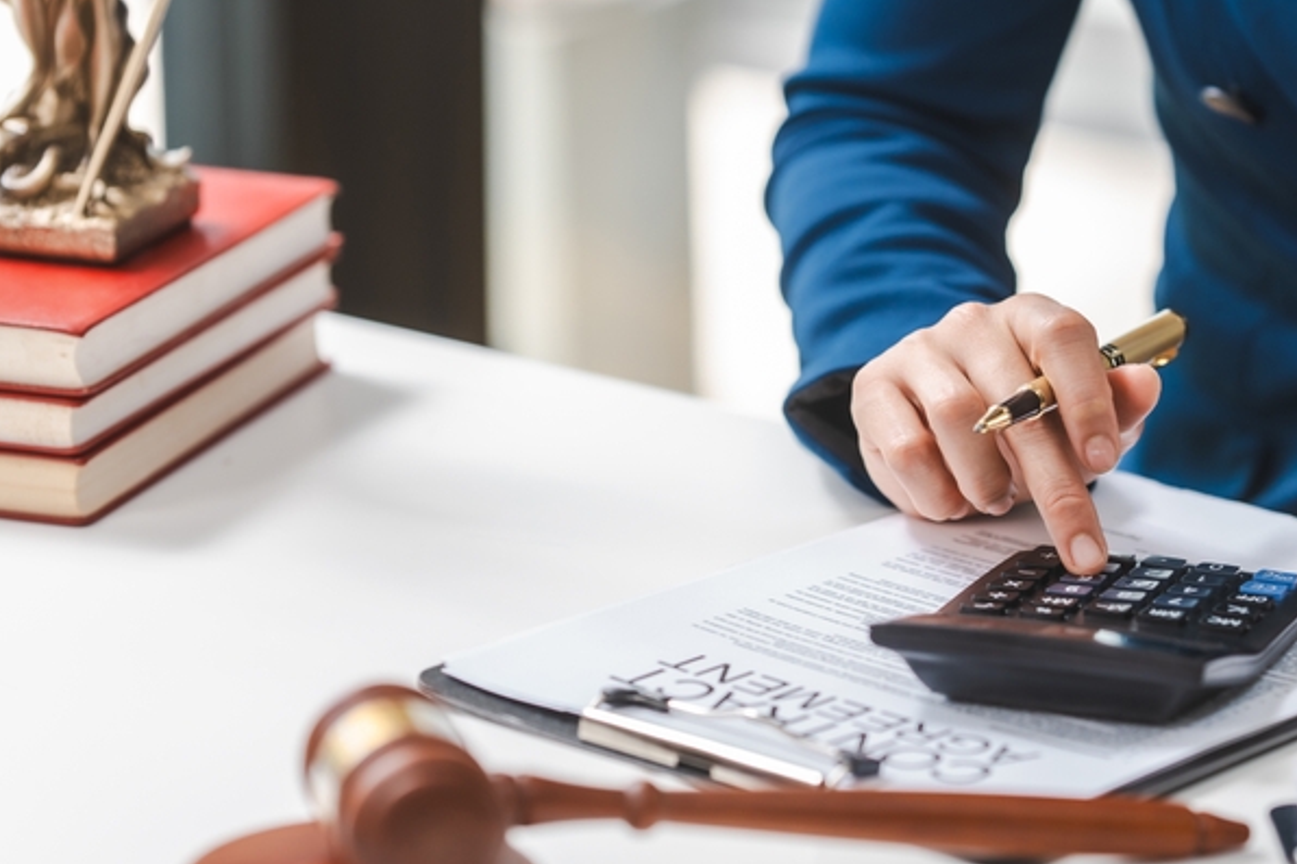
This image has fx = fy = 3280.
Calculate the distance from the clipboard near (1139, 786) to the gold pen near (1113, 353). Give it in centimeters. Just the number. 25.7
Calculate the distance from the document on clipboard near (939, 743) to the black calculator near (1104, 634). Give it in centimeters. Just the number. 6.5
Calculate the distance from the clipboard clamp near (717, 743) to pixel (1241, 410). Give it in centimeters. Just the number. 55.2
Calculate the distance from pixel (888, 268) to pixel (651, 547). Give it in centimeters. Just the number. 20.1
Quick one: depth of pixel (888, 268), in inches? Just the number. 52.5
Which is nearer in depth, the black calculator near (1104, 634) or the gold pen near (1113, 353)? black calculator
